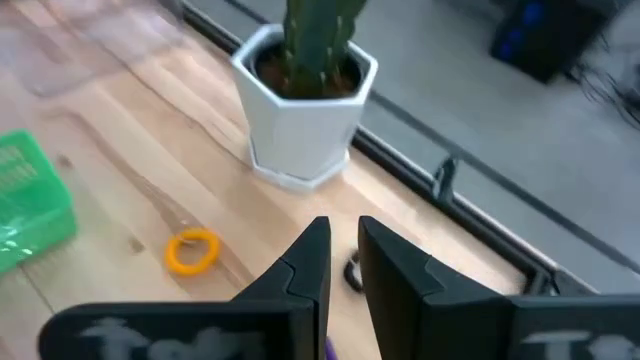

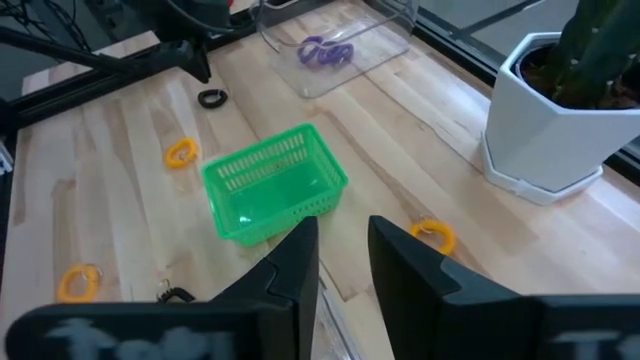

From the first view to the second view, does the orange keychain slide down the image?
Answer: no
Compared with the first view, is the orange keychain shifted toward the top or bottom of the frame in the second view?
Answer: top
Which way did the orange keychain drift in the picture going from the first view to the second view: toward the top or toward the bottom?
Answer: toward the top
